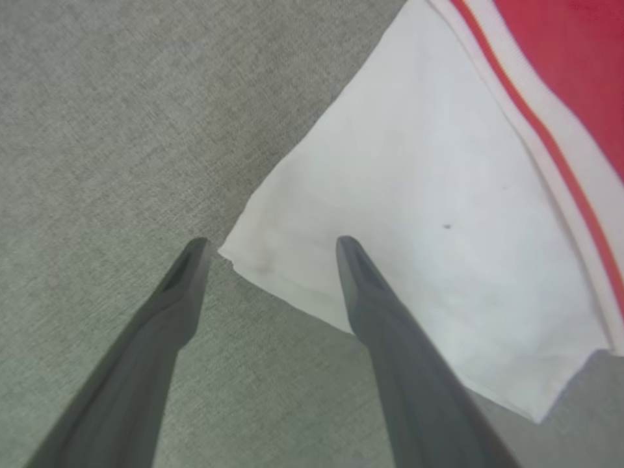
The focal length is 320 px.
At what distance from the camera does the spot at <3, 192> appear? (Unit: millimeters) 118 mm.
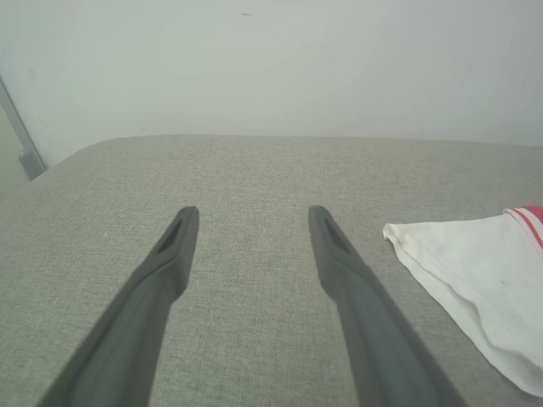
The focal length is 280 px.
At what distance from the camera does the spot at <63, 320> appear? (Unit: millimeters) 187 mm.
